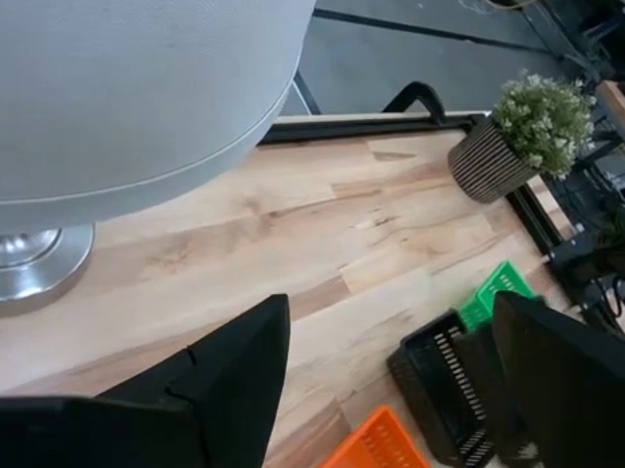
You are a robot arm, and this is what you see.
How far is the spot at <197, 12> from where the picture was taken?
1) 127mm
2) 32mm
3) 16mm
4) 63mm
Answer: 1)
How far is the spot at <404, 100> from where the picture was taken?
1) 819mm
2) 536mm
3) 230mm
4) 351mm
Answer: 1)
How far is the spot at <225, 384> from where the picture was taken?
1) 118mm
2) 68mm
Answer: 2)
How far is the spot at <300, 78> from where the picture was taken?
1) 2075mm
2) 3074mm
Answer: 1)
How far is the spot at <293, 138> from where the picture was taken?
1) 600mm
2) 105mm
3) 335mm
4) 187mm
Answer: 1)
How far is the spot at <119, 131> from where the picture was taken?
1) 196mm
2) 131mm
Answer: 2)
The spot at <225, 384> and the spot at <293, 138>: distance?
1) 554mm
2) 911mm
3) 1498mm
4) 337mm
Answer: 1)
